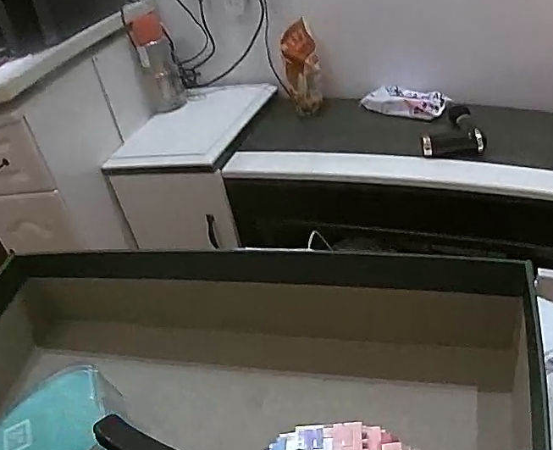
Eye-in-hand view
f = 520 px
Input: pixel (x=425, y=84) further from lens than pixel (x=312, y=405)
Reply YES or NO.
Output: YES
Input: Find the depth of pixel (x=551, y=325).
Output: The depth at pixel (x=551, y=325) is 23.8 cm.
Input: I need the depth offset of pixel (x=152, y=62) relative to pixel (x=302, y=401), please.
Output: How much farther pixel (x=152, y=62) is than pixel (x=302, y=401) from the camera: 101.9 cm.
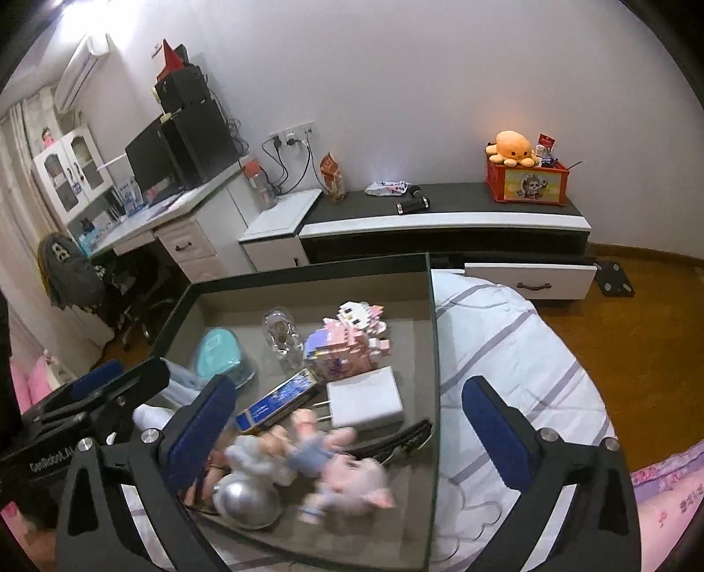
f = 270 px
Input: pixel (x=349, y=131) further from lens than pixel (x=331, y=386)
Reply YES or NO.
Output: YES
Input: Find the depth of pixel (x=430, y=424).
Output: The depth at pixel (x=430, y=424) is 16.9 cm.
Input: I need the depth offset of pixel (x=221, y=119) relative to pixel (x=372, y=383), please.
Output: How much farther pixel (x=221, y=119) is than pixel (x=372, y=383) from the camera: 78.7 cm.
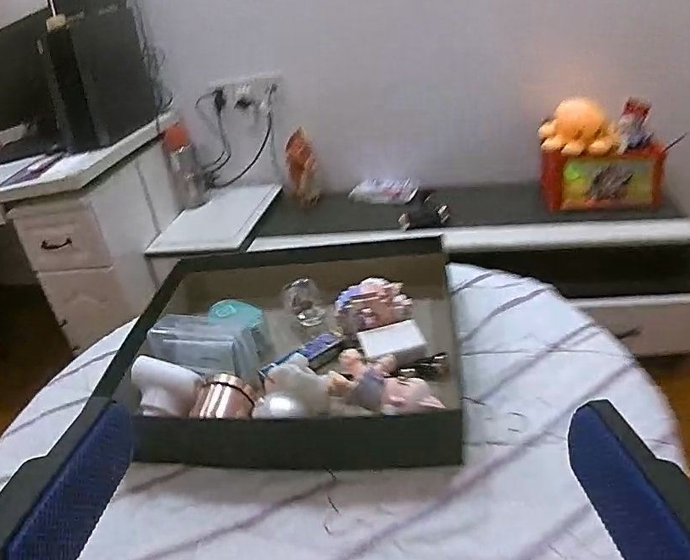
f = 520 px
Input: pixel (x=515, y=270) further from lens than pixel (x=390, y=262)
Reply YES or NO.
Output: YES
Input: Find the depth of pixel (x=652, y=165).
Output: The depth at pixel (x=652, y=165) is 115.7 cm.
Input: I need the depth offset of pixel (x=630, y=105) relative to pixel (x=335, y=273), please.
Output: How much farther pixel (x=630, y=105) is than pixel (x=335, y=273) from the camera: 73.4 cm.
